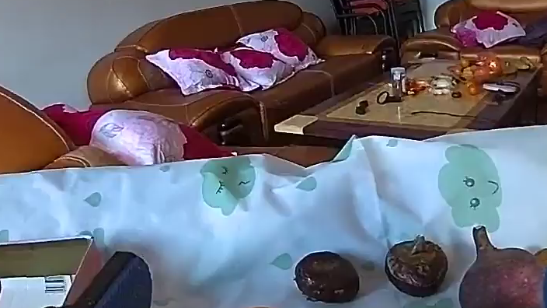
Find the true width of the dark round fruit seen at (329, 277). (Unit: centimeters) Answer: 3.9 cm
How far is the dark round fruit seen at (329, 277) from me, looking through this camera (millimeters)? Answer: 277 mm
